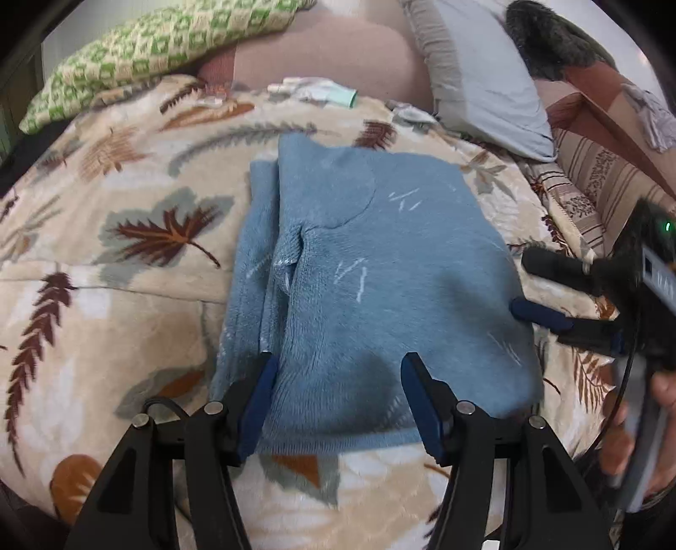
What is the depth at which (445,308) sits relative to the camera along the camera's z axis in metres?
0.157

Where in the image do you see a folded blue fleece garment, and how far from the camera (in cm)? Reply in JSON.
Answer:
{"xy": [372, 262], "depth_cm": 16.0}

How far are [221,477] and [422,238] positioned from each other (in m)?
0.186

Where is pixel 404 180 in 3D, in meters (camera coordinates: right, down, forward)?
(0.067, -0.109, 0.232)

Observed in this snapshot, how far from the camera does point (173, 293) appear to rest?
0.543 ft

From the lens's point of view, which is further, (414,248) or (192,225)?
(192,225)

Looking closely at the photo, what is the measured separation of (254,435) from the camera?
7.7 centimetres

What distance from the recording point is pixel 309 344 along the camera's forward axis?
0.428 ft

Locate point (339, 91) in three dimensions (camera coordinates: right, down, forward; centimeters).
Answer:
(0.5, -39.2, 39.8)

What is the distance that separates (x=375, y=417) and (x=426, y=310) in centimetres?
7.1

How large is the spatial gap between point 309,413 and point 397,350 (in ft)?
0.196

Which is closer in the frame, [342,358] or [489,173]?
[342,358]

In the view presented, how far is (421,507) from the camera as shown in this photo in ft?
0.425

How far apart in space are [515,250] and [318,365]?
1.057 ft

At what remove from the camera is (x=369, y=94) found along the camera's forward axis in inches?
16.97

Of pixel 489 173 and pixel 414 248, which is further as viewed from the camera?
pixel 489 173

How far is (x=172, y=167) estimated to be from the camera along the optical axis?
0.237m

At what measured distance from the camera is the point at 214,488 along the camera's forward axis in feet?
0.141

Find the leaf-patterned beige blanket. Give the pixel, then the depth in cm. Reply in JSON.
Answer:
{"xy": [127, 236], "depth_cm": 18.2}
